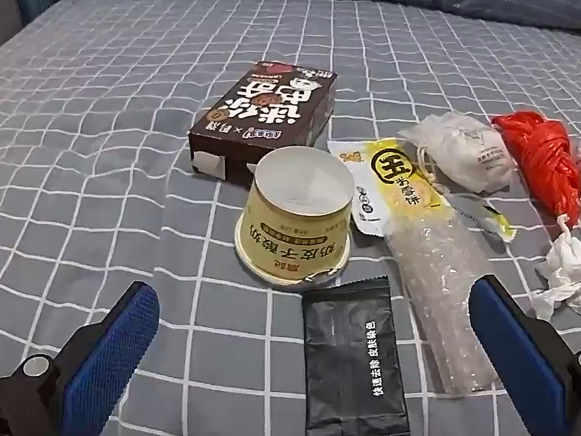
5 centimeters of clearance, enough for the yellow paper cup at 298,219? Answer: No.
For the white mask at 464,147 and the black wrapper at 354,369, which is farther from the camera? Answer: The white mask.
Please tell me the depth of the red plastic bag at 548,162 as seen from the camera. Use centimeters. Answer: 31.5 centimeters.
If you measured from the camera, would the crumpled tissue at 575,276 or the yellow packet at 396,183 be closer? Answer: The crumpled tissue.
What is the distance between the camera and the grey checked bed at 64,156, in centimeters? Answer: 34.9 centimeters.
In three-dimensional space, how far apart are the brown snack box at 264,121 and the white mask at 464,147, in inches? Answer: 7.0 inches.
